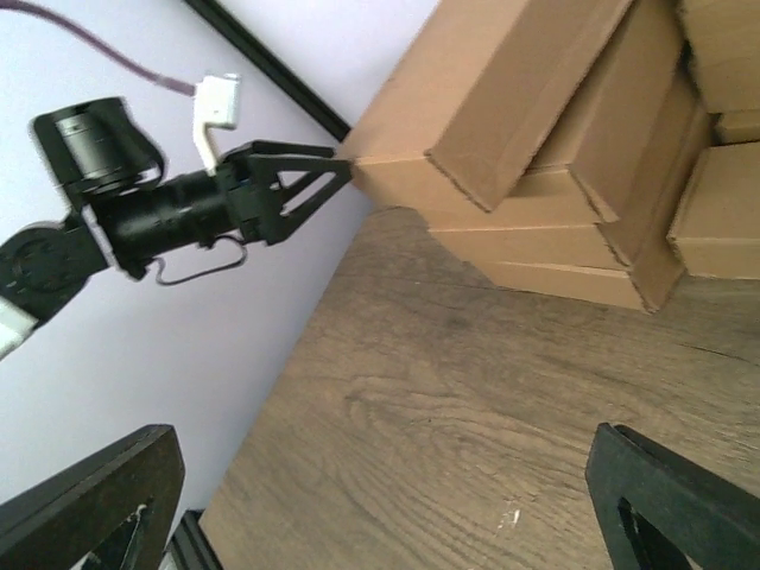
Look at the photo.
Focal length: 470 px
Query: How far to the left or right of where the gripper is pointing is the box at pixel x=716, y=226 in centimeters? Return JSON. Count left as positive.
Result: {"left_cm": -25}
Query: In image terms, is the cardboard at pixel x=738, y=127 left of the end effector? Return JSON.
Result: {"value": false}
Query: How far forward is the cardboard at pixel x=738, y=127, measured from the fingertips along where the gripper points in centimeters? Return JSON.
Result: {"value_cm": 33}
